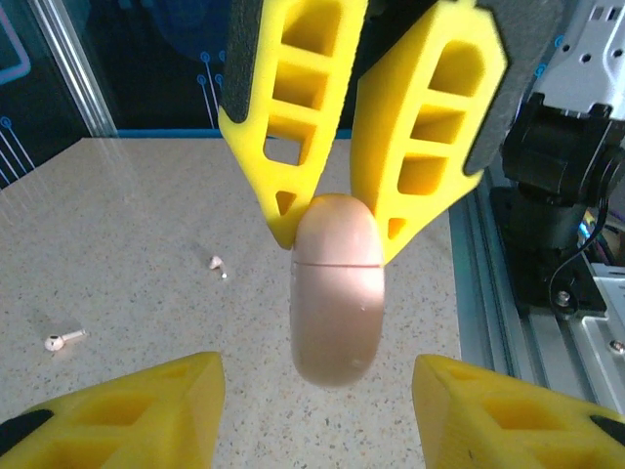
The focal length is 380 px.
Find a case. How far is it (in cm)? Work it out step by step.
Pixel: (337, 303)
Edge pixels: (337, 193), (337, 386)
Size in pixels = 386 − 193 = 193 px
True size ≈ 4.3 cm
Depth = focal length × true size ÷ size in pixels = 380 × 4.3 ÷ 193 = 8.5 cm
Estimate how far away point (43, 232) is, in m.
0.511
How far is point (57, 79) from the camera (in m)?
0.714
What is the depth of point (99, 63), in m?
0.735
